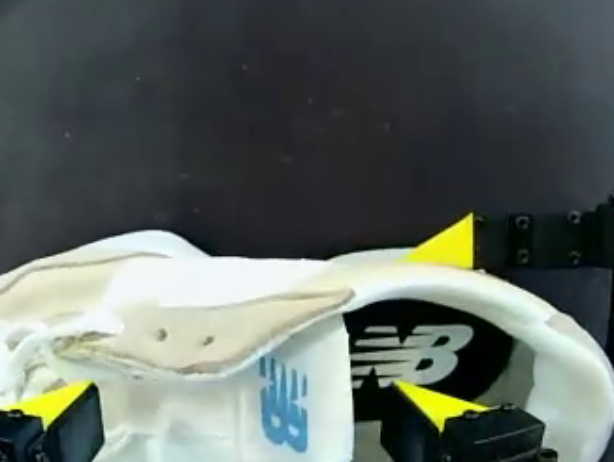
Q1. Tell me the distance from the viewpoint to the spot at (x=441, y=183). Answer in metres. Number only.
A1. 0.195

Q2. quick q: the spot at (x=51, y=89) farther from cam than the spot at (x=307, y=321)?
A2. yep

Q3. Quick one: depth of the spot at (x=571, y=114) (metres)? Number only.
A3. 0.199

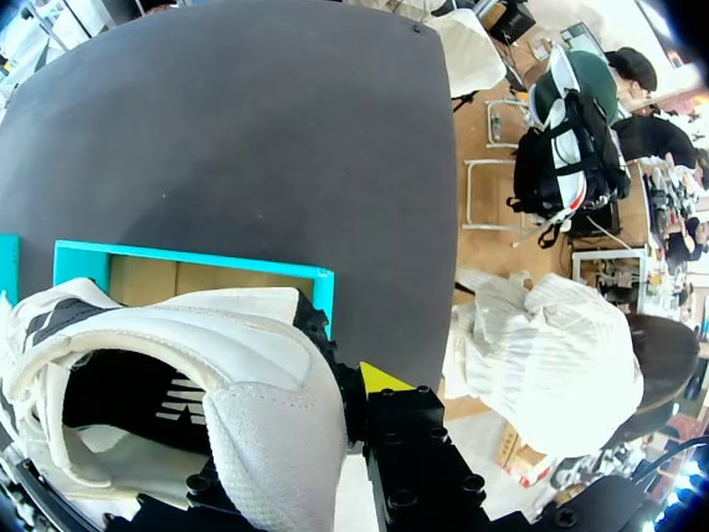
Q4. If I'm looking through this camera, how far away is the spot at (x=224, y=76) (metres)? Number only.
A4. 0.344

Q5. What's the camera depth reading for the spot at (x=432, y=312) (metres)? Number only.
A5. 0.426

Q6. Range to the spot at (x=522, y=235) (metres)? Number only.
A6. 1.319

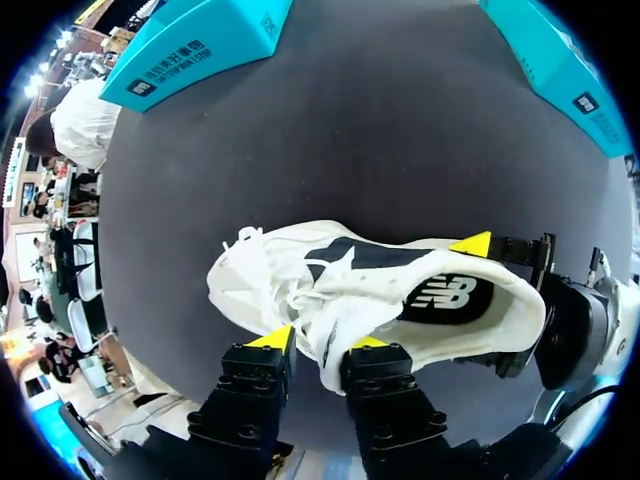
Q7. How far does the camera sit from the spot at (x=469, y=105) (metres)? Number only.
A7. 0.160

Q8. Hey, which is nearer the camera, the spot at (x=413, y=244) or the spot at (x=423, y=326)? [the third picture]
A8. spot at (x=423, y=326)

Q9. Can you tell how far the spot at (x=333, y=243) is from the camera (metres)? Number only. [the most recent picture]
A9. 0.159

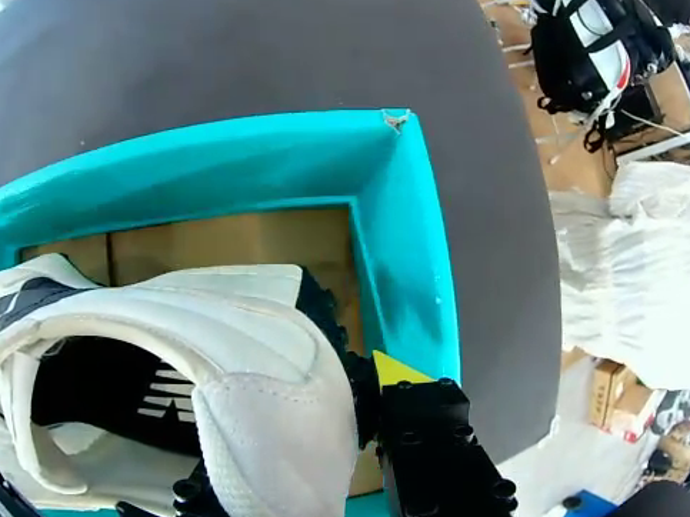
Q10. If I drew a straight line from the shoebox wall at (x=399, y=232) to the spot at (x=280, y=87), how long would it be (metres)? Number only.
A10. 0.192

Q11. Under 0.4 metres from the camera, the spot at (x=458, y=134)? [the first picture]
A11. yep

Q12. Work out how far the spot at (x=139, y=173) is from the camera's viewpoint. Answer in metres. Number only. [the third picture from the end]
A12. 0.313

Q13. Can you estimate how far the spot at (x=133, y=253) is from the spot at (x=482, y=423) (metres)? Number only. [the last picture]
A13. 0.374

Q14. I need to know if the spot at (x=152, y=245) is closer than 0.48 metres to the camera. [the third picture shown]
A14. yep

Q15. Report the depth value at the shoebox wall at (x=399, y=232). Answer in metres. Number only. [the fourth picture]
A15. 0.137

